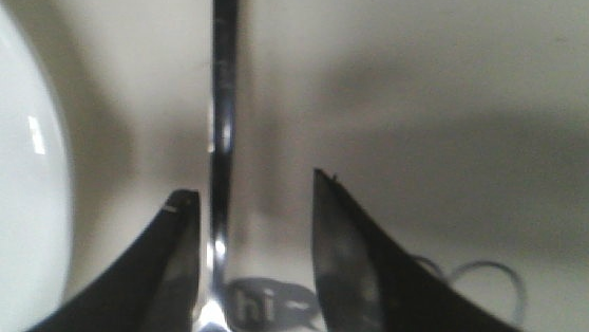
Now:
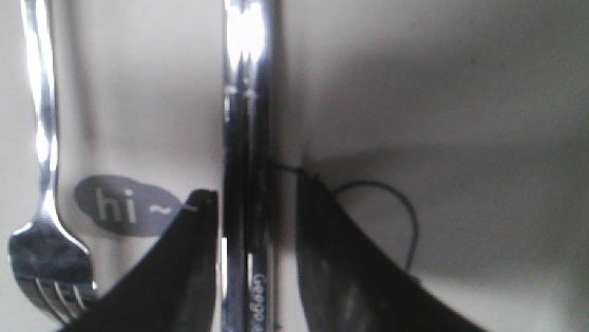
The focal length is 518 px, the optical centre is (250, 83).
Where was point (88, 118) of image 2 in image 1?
[235, 226]
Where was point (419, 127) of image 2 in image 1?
[523, 213]
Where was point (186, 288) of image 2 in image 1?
on the gripper
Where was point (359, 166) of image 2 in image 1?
[476, 250]
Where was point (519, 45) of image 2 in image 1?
out of view
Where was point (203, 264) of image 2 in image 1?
on the gripper
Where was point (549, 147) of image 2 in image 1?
out of view
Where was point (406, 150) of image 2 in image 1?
[514, 233]
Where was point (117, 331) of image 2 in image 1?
on the gripper
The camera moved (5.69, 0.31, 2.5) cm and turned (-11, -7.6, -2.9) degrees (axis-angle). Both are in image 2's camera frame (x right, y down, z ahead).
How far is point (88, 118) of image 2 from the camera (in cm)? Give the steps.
Same point in image 1: (235, 226)
Lens distortion: small
Without the rotation = (235, 226) rotated by (11, 7.6, 2.9) degrees = (299, 124)
Disparity in x = 299 - 88 = 211 px
Pixels from centre = 299 - 250 = 49 px
Depth = (focal length * move right - pixels from centre * move ahead) / disparity = (518 * 5.69 - 49 * 2.5) / 211 = (2947.42 - 122.5) / 211 = 2824.92 / 211 = 13.4 cm
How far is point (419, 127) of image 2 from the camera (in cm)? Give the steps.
Same point in image 1: (523, 213)
Lens distortion: small
Without the rotation = (523, 213) rotated by (11, 7.6, 2.9) degrees = (602, 133)
Disparity in x = 602 - 419 = 183 px
Pixels from centre = 602 - 250 = 352 px
Depth = (focal length * move right - pixels from centre * move ahead) / disparity = (518 * 5.69 - 352 * 2.5) / 183 = (2947.42 - 880) / 183 = 2067.42 / 183 = 11.3 cm
